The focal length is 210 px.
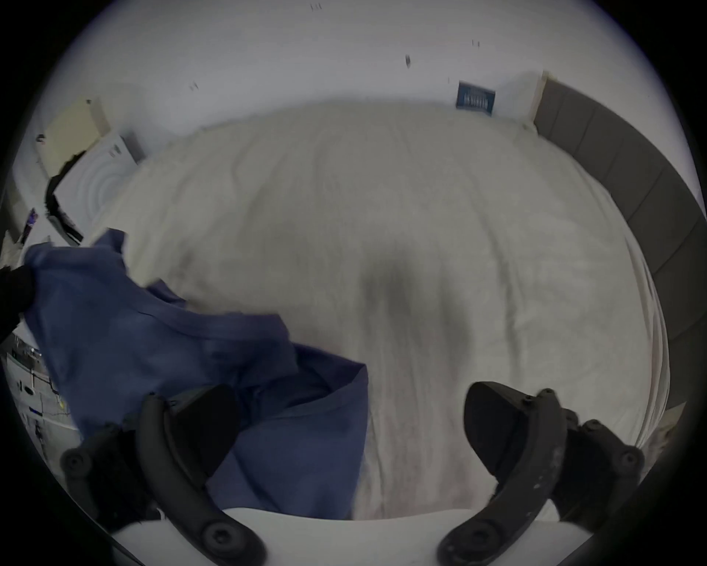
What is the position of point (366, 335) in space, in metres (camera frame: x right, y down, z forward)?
(0.010, 0.040, 0.161)

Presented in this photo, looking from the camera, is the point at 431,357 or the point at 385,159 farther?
the point at 385,159

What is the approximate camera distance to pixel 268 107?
2.005 feet

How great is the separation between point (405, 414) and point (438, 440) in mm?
35

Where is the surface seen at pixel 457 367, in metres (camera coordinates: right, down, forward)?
(0.082, 0.066, 0.143)

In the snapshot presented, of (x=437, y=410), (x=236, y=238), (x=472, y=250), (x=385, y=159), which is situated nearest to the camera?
(x=437, y=410)

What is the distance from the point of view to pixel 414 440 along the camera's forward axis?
0.399 feet

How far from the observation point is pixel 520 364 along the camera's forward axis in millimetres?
137

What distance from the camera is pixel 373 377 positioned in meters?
0.15

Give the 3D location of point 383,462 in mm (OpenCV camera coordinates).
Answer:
(22, 130, 115)

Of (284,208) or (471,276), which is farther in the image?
(284,208)

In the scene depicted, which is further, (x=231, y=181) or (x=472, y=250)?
(x=231, y=181)

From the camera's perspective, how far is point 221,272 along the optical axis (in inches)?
7.64

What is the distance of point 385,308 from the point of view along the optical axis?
170 mm

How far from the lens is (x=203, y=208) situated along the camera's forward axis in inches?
9.92

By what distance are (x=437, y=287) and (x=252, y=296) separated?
0.553 feet

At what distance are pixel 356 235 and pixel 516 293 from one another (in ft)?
0.57

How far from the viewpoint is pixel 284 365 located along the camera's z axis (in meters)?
0.12

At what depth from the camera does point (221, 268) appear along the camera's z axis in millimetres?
196

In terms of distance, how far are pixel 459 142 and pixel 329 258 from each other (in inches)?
14.61

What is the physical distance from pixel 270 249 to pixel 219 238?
8.1 cm

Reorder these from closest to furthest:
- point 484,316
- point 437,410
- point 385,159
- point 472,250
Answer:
point 437,410 → point 484,316 → point 472,250 → point 385,159

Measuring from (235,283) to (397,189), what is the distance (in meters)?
0.21
